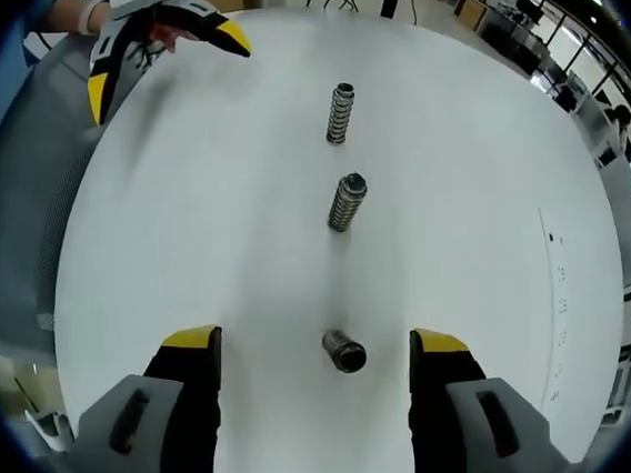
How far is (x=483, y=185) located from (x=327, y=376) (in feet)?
0.754

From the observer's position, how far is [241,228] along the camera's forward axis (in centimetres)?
16.6

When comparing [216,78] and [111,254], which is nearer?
[111,254]

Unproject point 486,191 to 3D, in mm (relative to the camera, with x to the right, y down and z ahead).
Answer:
(177, -45, 194)

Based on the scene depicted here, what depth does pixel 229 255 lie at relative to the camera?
0.523 ft

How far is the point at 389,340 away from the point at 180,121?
27.8 cm

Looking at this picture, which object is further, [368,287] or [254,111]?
[254,111]

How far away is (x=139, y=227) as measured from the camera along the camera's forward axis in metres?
0.160

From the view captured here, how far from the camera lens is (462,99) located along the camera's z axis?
0.242 meters

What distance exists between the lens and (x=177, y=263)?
154mm

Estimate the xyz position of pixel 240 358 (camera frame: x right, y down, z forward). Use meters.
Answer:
(-0.050, 0.083, 0.138)

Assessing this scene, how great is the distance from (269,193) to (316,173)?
41 millimetres

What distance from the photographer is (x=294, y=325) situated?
148 mm

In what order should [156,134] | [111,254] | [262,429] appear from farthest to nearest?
[156,134], [111,254], [262,429]

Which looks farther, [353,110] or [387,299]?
[353,110]

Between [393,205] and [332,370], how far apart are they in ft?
0.430

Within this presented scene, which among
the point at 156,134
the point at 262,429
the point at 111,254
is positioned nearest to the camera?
the point at 262,429

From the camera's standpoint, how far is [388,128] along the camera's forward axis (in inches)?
8.12

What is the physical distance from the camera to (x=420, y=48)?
0.283 metres

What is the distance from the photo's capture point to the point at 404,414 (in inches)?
5.12

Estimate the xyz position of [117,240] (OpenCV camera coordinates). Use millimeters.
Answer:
(-176, 5, 155)

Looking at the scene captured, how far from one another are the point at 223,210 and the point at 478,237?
219mm

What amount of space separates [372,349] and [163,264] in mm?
166
